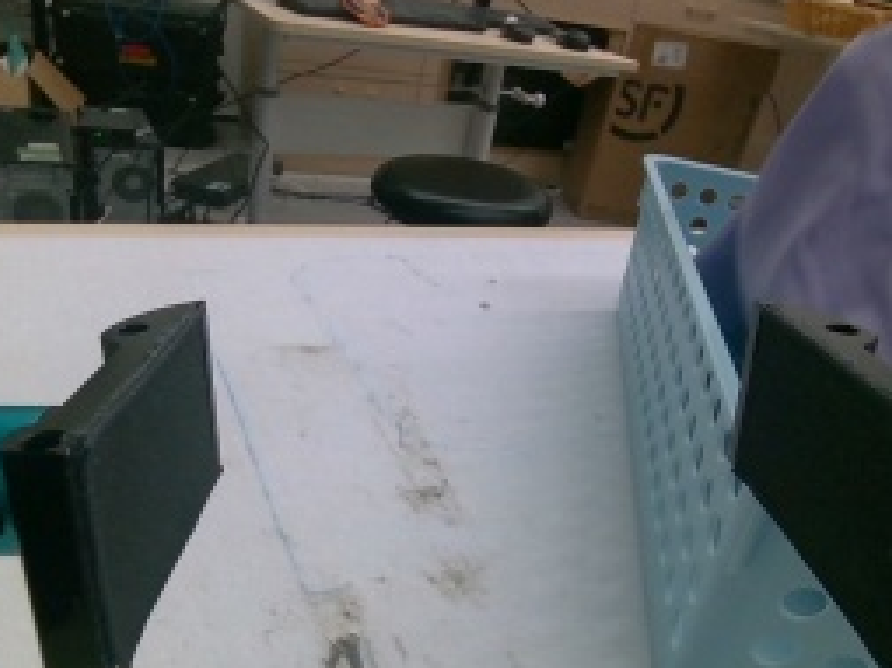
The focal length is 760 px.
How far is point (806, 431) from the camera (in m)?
0.092
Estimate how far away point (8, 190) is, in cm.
133.6
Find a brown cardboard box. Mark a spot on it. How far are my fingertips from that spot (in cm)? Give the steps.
Where the fingertips would meet: at (474, 392), depth ≈ 11.4 cm
Brown cardboard box: at (680, 106), depth ≈ 258.1 cm
Forward = object depth − fingertip depth = 258.1 − 11.4 = 246.7 cm
Right of the fingertips ≈ 91.4 cm
Down from the fingertips ≈ -81.1 cm
Straight-line distance = √(forward² + right² + down²) = √(246.7² + 91.4² + (-81.1)²) = 275.3 cm
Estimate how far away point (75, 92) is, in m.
2.440
